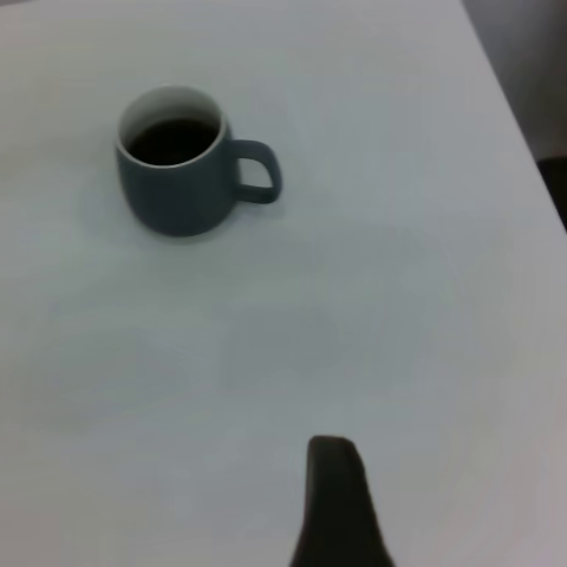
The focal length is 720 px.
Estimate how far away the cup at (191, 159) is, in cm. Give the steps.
Physical span ≈ 11.3 cm
Opposite edges: (160, 88), (220, 223)
Span in the image = √((220 − 160)² + (223 − 88)²) = 148 px
Depth = focal length × physical span / span in the image = 720 × 11.3 / 148 = 55.0 cm
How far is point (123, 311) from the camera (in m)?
0.540
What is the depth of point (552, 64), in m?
1.045
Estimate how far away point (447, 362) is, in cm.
50.3
